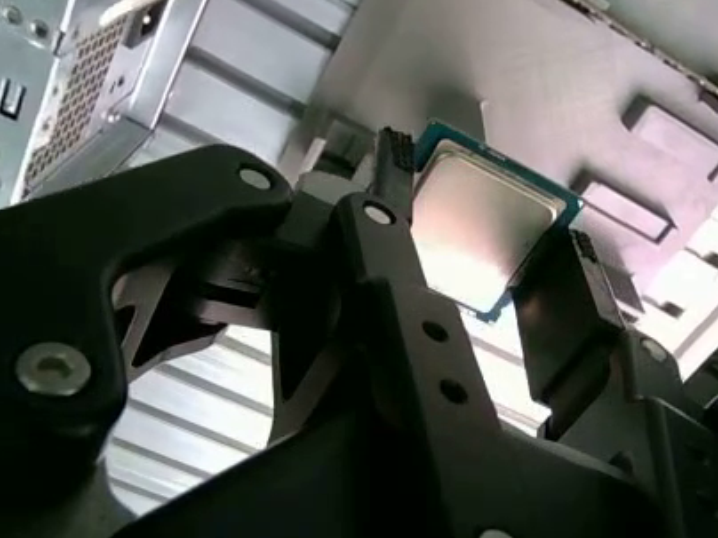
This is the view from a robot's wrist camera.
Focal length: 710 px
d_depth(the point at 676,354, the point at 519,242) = 27.4 centimetres.
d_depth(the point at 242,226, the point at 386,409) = 2.7 centimetres.
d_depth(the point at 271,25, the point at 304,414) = 24.4 centimetres.
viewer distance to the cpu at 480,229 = 15.3 centimetres.
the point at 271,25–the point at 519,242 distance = 23.8 centimetres.
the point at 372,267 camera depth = 9.8 centimetres.
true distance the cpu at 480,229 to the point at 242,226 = 6.4 centimetres.
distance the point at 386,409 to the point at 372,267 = 2.5 centimetres.
